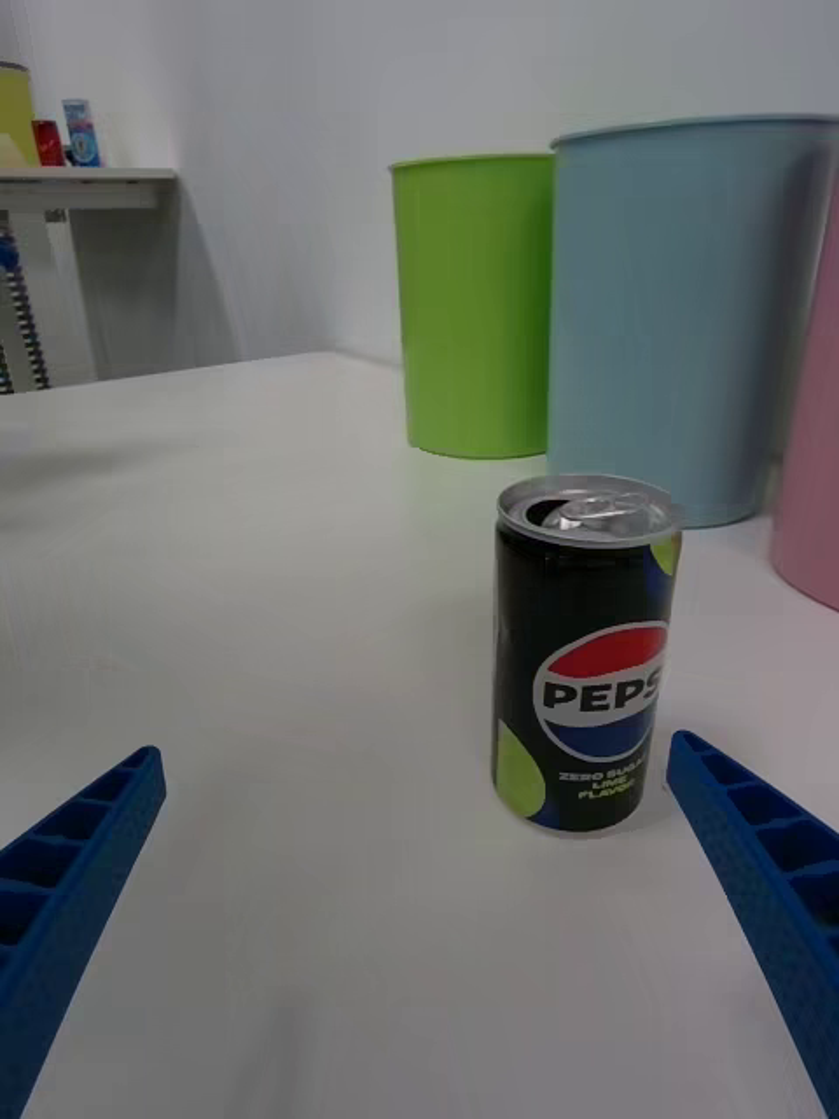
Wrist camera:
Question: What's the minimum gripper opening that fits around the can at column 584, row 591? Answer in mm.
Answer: Something like 47mm.

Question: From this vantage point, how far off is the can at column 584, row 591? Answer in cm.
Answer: The camera is 17.8cm from the can at column 584, row 591.

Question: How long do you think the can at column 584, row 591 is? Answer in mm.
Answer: My estimate is 110mm.

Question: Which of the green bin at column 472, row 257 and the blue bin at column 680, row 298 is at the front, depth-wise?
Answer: The nearer one is the blue bin.

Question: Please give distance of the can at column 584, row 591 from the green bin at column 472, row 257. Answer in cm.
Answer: 40.0cm or so.

